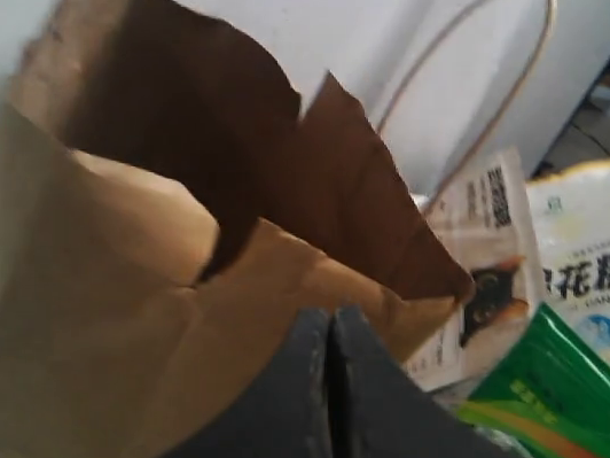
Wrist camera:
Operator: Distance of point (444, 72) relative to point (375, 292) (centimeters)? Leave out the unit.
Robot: 66.1
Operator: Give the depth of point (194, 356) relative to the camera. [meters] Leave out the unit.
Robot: 0.221
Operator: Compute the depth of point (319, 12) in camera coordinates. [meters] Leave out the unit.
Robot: 0.737
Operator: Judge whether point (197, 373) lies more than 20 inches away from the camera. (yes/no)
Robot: No.
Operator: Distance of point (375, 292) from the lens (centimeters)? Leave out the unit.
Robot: 20.9
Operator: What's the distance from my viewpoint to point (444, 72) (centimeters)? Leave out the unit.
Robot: 79.8
